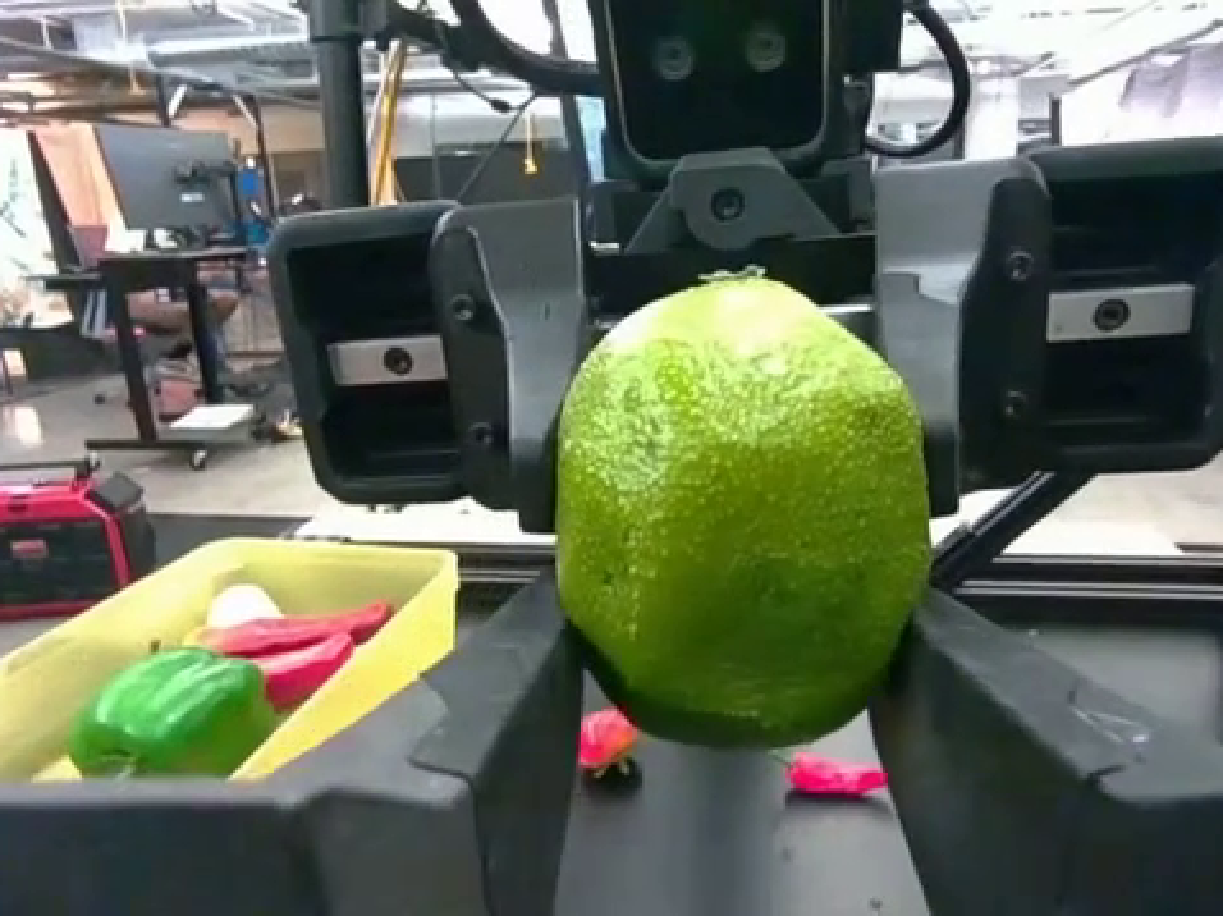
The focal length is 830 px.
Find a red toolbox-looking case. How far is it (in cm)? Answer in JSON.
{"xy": [42, 538], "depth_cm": 238.1}
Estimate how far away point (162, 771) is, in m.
0.36
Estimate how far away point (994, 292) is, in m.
0.14
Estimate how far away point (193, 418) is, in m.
4.03
